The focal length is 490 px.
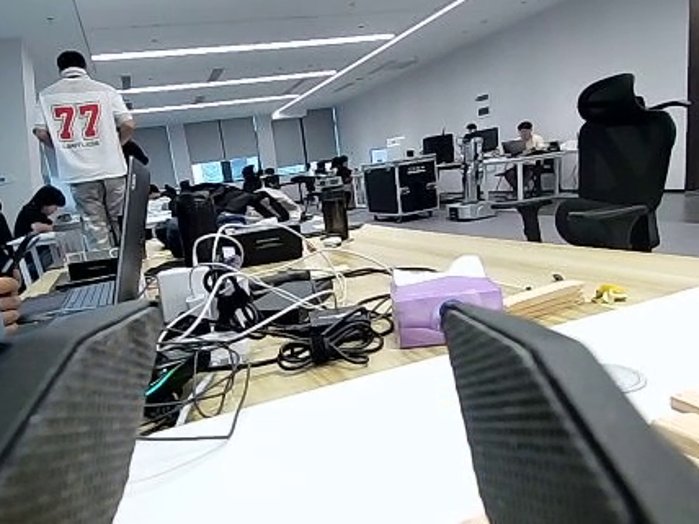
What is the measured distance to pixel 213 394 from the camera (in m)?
0.50

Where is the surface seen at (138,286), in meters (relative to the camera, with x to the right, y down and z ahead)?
(-0.262, 0.030, 0.588)

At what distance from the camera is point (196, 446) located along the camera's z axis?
0.39m

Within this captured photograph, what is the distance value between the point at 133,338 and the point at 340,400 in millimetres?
392

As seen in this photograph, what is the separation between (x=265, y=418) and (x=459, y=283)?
0.939 feet

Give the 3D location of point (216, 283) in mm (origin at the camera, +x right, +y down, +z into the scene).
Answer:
(-175, 27, 633)

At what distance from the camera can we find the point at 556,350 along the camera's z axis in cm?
7.1

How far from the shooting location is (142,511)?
0.32 metres

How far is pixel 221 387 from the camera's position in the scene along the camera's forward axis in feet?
1.68

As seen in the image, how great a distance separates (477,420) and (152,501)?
1.063 feet

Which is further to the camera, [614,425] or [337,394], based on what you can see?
[337,394]

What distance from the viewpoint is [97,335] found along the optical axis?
70 millimetres

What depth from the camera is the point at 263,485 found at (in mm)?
335

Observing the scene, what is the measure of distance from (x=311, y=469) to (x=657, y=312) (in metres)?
0.46

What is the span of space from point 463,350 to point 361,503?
261mm

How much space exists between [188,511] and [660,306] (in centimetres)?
57.9

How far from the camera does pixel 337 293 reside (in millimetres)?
865

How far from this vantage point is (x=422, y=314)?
1.883 feet

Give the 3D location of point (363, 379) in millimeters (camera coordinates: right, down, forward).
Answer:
(14, 119, 496)

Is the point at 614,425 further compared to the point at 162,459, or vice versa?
the point at 162,459
